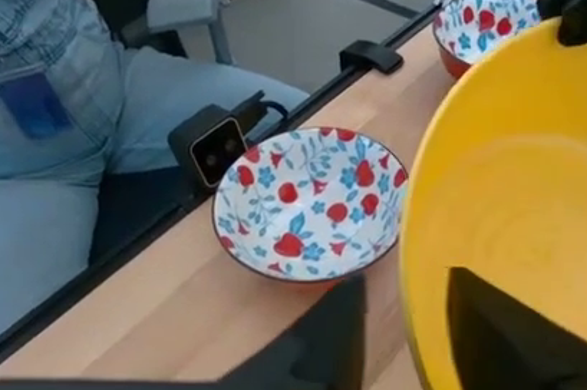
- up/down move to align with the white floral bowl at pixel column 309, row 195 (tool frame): down 5.2 centimetres
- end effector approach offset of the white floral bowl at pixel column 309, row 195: 21.6 centimetres
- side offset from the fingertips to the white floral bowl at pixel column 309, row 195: left 4.5 centimetres
